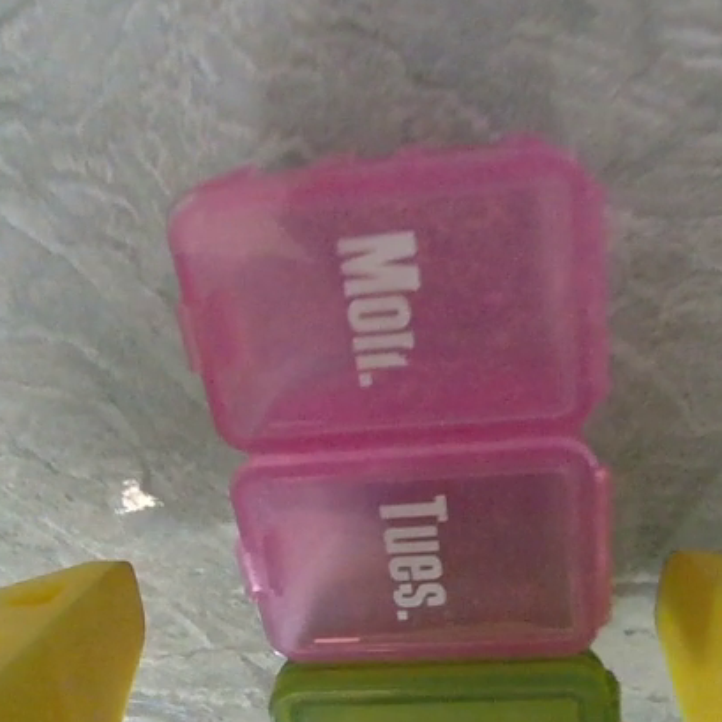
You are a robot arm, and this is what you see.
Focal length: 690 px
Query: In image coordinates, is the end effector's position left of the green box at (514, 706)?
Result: yes
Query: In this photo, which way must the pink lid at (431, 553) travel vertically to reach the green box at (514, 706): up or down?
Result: down
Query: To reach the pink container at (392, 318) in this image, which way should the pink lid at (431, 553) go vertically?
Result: up
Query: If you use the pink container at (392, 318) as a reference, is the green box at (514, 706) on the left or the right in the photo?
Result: right
